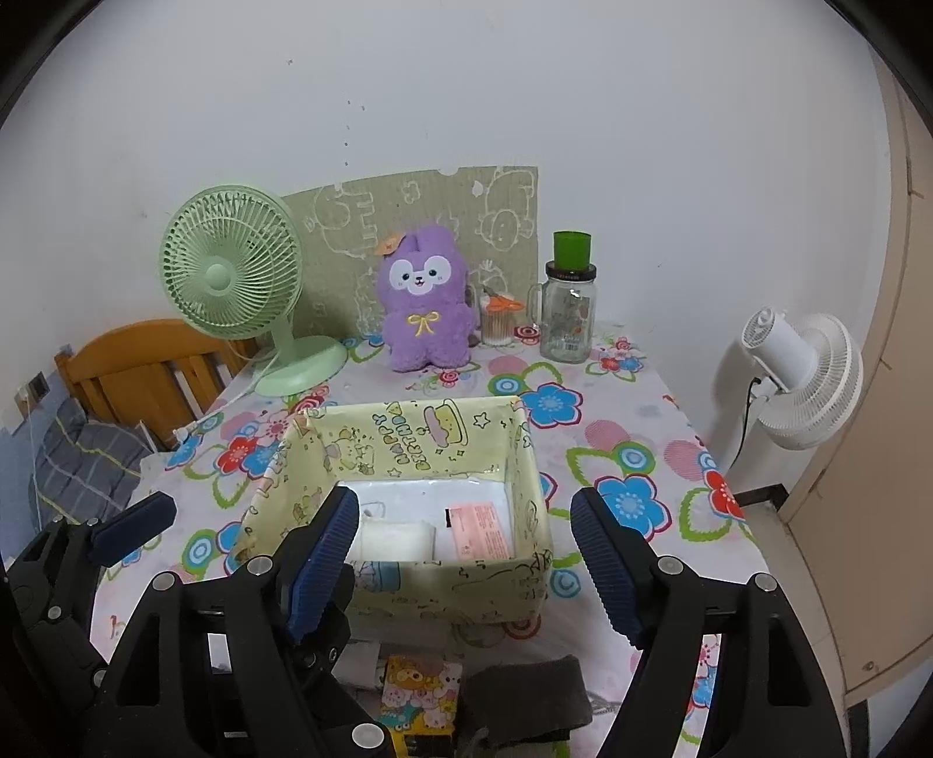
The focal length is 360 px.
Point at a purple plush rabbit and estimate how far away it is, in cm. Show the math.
Pixel: (429, 322)
Edges: (385, 307), (464, 292)
Apparent size = √((464 - 385)² + (307 - 292)²) = 80 px
Actual size ≈ 11.8 cm
Distance from the camera = focal length × actual size / apparent size = 360 × 11.8 / 80 = 53.1 cm
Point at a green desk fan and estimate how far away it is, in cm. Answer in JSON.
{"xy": [231, 246], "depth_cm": 33.1}
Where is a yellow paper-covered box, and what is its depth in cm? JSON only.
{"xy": [465, 438], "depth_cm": 30.5}
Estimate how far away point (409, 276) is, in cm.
49.1
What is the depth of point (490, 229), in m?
0.532
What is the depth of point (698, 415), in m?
0.738
